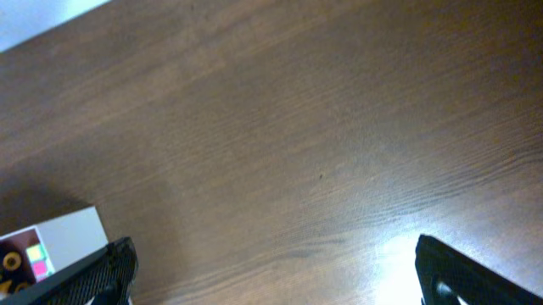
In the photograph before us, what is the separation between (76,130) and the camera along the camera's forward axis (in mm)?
378

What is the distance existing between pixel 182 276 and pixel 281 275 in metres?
0.133

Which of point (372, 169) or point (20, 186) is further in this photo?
point (20, 186)

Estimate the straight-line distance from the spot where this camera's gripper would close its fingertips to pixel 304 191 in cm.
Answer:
27.1

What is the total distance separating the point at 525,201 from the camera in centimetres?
34.6

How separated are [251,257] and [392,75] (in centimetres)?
30.1

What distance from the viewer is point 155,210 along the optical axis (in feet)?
1.223

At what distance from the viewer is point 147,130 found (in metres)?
0.373

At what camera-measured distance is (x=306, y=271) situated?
1.189 feet

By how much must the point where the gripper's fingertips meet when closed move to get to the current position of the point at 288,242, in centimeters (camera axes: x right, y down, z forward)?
(2.5, 8.6, 26.9)

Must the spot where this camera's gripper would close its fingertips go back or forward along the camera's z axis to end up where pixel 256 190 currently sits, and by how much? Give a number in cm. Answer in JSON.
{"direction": "forward", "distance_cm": 27.0}

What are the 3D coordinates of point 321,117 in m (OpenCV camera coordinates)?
(0.069, -0.045, 0.359)

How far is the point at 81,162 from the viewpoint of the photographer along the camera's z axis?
14.89 inches

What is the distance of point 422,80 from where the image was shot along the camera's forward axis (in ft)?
1.154

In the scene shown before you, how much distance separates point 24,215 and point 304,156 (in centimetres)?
40.0

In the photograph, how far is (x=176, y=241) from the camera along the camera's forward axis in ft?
1.219

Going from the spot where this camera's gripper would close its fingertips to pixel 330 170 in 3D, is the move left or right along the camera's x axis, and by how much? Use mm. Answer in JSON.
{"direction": "right", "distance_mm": 80}

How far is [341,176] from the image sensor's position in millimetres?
359

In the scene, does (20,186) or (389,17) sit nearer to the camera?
(389,17)

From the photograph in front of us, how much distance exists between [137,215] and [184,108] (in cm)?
15.9

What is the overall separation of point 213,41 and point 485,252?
1.472 ft

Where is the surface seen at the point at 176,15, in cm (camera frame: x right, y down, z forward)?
(-12.4, -18.3, 36.8)

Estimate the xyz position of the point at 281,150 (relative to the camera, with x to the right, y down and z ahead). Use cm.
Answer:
(1.6, -0.1, 36.3)

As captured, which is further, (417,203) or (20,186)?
(20,186)

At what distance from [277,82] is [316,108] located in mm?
61
